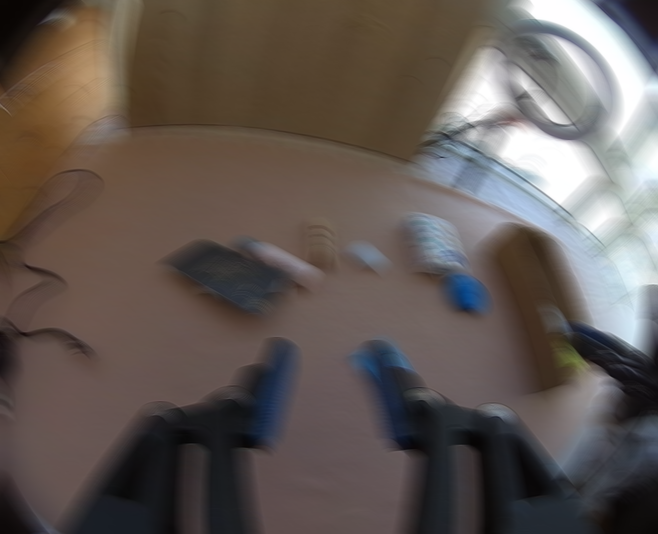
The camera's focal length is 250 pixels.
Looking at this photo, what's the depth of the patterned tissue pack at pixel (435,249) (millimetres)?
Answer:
268
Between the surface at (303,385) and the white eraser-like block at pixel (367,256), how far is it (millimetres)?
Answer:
140
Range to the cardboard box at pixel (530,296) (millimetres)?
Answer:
270
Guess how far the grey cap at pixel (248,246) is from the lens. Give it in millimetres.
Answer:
217
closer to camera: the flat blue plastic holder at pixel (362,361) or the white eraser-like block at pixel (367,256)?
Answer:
flat blue plastic holder
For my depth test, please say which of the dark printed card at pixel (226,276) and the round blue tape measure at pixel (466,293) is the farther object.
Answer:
round blue tape measure
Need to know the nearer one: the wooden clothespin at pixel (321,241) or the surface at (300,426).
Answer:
surface at (300,426)
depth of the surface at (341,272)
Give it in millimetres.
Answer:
249
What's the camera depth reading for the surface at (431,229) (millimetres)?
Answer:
283
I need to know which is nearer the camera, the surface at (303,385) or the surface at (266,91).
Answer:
surface at (303,385)
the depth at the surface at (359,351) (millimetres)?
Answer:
214
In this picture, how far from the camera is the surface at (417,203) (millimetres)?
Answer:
350
